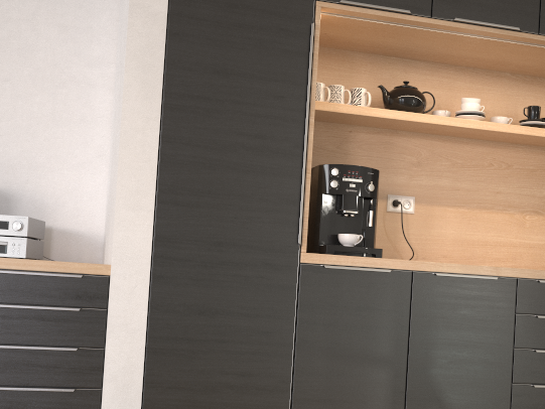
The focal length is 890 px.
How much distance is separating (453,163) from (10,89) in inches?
84.4

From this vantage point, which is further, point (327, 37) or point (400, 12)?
point (327, 37)

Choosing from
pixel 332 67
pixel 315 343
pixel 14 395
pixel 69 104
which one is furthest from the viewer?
pixel 332 67

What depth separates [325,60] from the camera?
4.38m

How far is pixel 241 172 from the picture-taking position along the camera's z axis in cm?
362

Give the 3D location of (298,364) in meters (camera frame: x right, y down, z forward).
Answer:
(0.11, 0.65, 3.62)

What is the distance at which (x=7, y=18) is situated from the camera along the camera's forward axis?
4031mm

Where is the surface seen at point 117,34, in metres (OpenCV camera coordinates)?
(-0.70, -0.77, 4.14)

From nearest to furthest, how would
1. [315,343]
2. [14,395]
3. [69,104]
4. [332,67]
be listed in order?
[14,395] → [315,343] → [69,104] → [332,67]

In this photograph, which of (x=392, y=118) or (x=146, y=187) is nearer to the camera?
(x=146, y=187)

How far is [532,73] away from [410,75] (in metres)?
0.65

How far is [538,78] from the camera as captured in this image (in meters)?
4.66

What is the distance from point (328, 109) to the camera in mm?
4090

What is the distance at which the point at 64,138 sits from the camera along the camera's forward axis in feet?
13.3

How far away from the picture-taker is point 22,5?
4.05m

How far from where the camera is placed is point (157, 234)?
3.52 meters

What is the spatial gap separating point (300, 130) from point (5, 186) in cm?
133

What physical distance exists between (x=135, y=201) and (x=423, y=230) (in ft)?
5.22

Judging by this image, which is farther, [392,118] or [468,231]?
[468,231]

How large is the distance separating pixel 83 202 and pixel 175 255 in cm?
73

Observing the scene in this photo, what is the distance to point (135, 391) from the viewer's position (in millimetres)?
3451

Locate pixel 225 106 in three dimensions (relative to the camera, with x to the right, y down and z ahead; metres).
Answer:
(-0.19, -0.39, 3.63)

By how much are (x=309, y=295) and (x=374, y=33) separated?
1.27m
